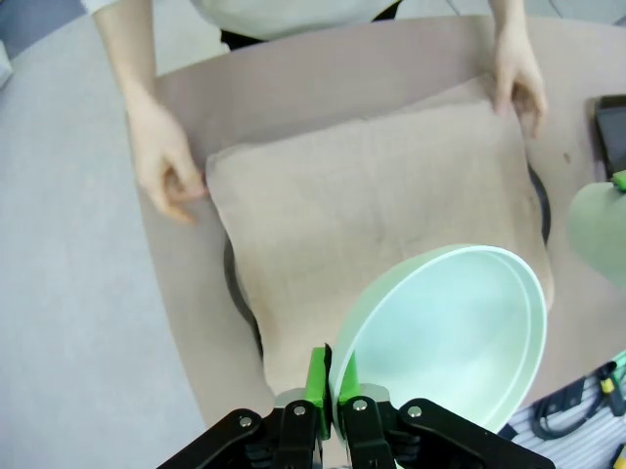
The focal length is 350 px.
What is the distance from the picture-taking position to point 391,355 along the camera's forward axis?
0.156 meters

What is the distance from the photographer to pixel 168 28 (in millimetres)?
1215

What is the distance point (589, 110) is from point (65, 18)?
78.82 inches

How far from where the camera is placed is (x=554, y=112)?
47.2cm

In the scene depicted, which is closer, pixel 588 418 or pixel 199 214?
pixel 199 214

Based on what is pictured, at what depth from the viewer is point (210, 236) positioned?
0.428 m

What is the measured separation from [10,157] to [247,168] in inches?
58.27

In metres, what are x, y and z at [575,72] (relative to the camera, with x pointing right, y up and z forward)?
(0.509, 0.321, 0.479)

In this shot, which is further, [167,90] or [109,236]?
[109,236]

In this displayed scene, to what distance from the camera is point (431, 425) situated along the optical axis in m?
0.090

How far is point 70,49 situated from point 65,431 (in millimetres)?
1739

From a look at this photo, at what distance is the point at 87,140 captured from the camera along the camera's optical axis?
118.2 cm

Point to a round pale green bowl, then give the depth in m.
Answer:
[450,332], 0.160 m

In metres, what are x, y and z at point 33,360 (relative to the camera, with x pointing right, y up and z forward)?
(-1.204, -0.520, 1.171)

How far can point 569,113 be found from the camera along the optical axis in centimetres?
47.6

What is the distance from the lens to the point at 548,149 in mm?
474

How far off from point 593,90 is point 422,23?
39.1 cm

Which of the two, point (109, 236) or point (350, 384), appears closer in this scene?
point (350, 384)
